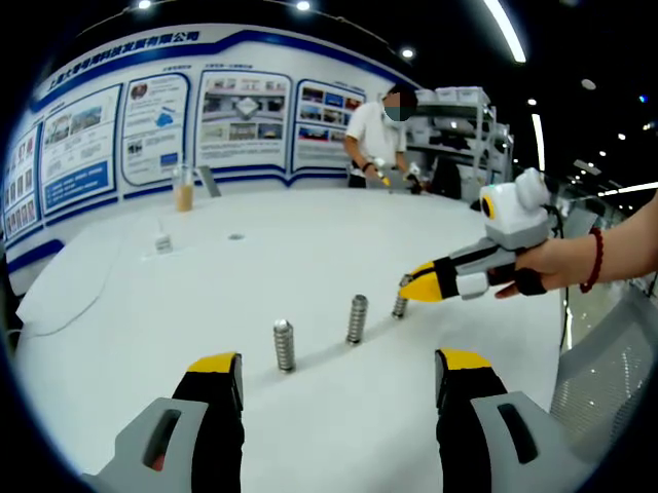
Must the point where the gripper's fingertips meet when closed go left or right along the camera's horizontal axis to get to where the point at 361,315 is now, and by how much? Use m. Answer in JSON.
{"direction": "right", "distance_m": 0.022}

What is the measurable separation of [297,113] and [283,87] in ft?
1.128

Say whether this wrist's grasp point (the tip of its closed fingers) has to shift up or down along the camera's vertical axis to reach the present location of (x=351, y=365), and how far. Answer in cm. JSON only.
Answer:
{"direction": "down", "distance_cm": 4.9}

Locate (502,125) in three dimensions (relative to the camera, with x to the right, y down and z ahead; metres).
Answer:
(2.551, -1.918, 2.148)

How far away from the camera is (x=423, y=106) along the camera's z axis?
202.2 cm

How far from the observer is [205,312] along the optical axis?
0.749ft

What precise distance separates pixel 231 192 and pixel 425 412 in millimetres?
2256

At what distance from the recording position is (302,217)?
0.637m

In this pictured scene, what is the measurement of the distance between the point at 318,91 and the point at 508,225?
255.4 cm

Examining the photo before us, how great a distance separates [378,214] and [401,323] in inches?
21.99

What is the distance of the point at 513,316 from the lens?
24.6 centimetres

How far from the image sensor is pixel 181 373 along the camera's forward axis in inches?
5.66

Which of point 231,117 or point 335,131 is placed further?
point 335,131

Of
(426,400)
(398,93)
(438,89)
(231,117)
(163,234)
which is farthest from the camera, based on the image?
(438,89)

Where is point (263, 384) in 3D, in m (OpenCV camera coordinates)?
(-0.061, 0.115, 0.157)

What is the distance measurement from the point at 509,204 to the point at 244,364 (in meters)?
0.293

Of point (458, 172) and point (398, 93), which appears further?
point (458, 172)

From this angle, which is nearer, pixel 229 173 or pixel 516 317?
pixel 516 317

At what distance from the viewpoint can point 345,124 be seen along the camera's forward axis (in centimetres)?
235.1

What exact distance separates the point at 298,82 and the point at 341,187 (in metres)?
1.435

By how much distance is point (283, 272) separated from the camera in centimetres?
33.8

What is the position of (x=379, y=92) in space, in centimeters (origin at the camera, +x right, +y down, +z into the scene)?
(62.9, -220.0, 238.6)

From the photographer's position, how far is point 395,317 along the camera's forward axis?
0.837ft

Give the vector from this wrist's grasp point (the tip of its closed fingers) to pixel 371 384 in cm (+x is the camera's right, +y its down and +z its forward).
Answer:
(3.0, 6.0, 5.1)

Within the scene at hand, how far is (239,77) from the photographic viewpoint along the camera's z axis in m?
1.441

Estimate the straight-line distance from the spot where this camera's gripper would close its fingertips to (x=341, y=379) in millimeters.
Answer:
79

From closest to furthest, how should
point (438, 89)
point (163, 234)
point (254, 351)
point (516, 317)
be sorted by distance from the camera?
1. point (254, 351)
2. point (516, 317)
3. point (163, 234)
4. point (438, 89)
